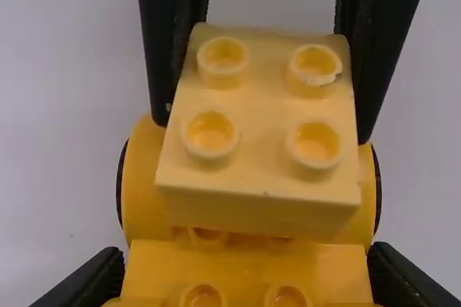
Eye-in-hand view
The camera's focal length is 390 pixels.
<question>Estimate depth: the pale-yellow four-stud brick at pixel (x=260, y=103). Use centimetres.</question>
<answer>~7.3 cm.</answer>
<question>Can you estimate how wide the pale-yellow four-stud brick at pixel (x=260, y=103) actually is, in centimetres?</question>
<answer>~3.3 cm.</answer>
